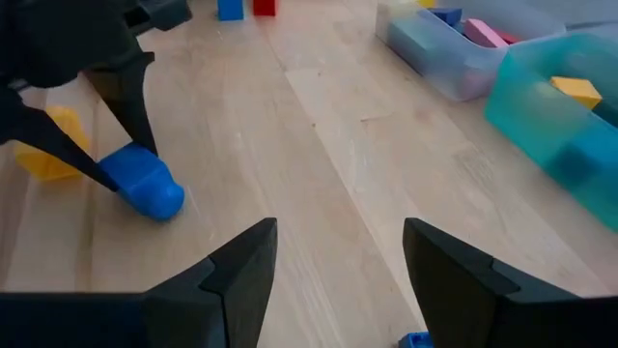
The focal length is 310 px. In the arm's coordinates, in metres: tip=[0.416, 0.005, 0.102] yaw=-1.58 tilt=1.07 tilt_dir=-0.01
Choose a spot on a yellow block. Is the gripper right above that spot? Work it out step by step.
Yellow block: at (52, 166)
Where the gripper would land: (328, 321)
Error right in the image: about -0.208 m
Error up in the image: about 0.102 m
Image right, in the arm's axes = (cos(yaw), sin(yaw)) = (cos(-1.58), sin(-1.58)) = (-0.009, -1.000)
Image up, in the arm's axes = (-sin(yaw), cos(yaw)) = (1.000, -0.009)
Move = error right * image right + error up * image up = -0.208 * (-0.009, -1.000) + 0.102 * (1.000, -0.009) = (0.104, 0.207) m
New position = tip + move = (0.416, 0.005) + (0.104, 0.207) = (0.520, 0.212) m
Length of the move = sqrt(0.104^2 + 0.207^2) = 0.232 m
Lined up (within 0.02 m)? 0.232 >= 0.02, so no
